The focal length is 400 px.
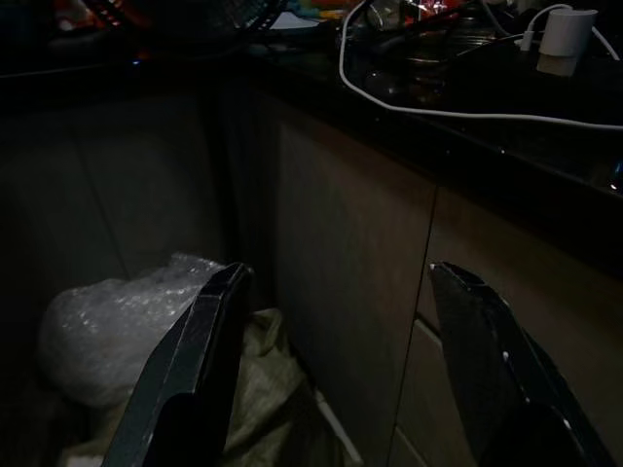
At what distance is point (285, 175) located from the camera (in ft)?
2.416

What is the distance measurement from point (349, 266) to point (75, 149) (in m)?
0.501

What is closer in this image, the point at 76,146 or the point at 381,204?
the point at 381,204

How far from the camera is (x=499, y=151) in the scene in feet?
0.945

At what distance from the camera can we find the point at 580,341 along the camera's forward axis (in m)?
0.294

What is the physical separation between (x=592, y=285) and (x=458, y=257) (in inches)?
4.92

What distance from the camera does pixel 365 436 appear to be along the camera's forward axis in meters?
0.766

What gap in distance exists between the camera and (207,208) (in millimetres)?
833

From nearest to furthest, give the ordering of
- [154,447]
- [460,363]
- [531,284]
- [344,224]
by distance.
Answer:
[154,447]
[460,363]
[531,284]
[344,224]

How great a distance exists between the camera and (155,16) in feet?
1.840

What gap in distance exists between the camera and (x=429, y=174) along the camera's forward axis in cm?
37.5

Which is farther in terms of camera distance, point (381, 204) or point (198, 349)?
point (381, 204)

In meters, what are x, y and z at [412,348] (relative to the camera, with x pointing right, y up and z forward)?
(0.123, -0.154, 0.511)

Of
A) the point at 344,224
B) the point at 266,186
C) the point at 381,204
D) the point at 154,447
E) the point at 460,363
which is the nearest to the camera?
the point at 154,447

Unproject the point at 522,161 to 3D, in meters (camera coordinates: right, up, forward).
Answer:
(0.142, 0.047, 0.273)

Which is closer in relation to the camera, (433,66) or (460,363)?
(460,363)

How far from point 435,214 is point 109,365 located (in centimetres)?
57.3

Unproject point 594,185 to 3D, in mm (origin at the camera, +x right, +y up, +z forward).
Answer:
(167, 26, 237)

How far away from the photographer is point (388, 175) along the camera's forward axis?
45.0 centimetres

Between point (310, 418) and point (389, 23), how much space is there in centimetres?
71.6

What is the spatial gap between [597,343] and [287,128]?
0.516m

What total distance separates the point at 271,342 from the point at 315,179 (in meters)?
0.323

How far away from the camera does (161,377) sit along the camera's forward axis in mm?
68
